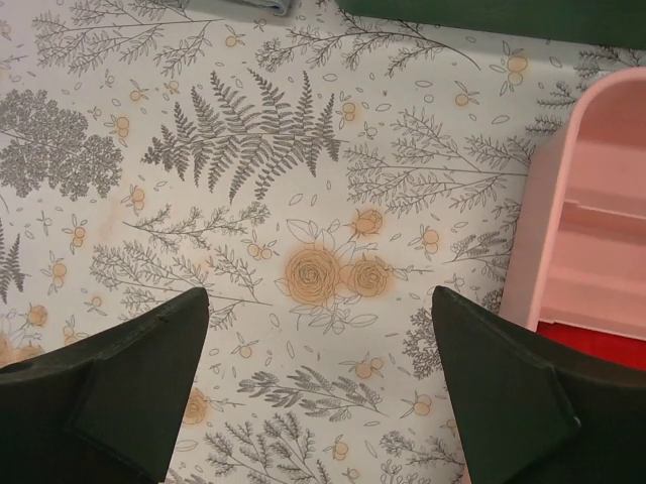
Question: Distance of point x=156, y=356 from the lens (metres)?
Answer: about 0.103 m

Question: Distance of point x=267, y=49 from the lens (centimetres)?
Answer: about 29.5 cm

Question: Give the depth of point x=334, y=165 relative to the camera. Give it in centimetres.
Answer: about 28.7 cm

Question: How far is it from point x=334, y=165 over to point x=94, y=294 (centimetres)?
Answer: about 22.0 cm

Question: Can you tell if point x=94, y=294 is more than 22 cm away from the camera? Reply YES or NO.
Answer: YES

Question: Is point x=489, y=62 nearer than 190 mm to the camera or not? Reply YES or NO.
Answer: NO

